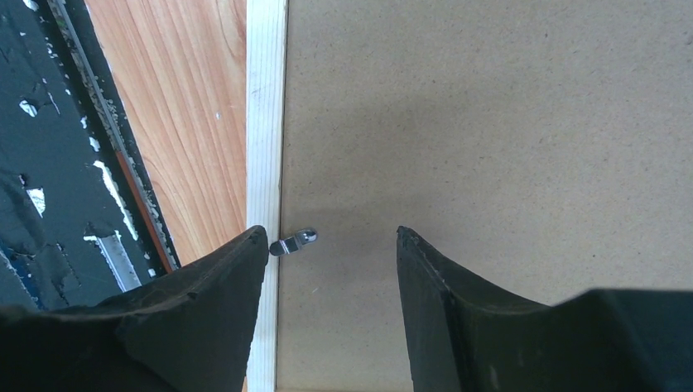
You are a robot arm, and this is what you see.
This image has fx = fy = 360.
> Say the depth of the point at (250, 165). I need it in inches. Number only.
6.4
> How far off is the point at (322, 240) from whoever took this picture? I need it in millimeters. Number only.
173
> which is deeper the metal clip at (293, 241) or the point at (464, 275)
metal clip at (293, 241)
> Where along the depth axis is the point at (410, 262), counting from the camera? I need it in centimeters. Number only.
11.0
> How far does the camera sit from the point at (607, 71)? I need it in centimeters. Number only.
15.2
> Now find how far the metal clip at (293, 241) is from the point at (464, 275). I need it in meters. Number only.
0.095
